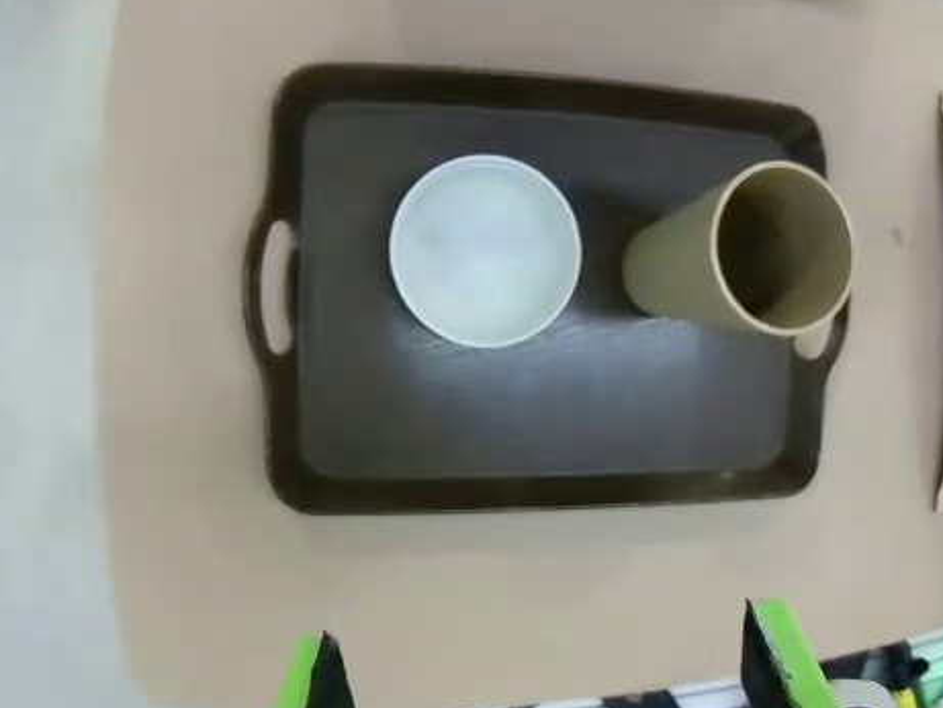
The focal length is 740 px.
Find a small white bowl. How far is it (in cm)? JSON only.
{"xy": [487, 234], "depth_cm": 48.4}
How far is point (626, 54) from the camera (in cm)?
52.6
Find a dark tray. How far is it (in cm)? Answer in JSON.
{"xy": [622, 408], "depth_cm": 54.0}
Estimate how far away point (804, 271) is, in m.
0.412
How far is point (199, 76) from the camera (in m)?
0.437
